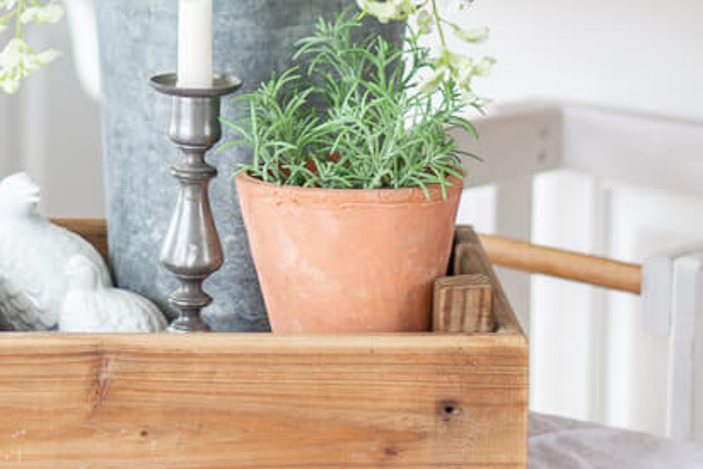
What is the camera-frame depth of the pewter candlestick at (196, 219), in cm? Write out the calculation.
Edges: (196, 86), (181, 332)
True size parallel to the image plane ≈ 15.0 cm
Apparent size = √((196 - 181)² + (332 - 86)²) = 246 px
Focal length ≈ 4570 px
Depth = focal length · true size / apparent size = 4570 · 15.0 / 246 = 278.7 cm
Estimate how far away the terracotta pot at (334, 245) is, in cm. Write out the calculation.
Edges: (238, 200), (460, 200)
True size parallel to the image plane ≈ 13.4 cm
Apparent size = 460 - 238 = 222 px
Depth = focal length · true size / apparent size = 4570 · 13.4 / 222 = 275.8 cm
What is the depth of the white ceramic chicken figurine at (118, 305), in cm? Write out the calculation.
Edges: (58, 325), (168, 325)
True size parallel to the image plane ≈ 6.7 cm
Apparent size = 168 - 58 = 110 px
Depth = focal length · true size / apparent size = 4570 · 6.7 / 110 = 278.4 cm
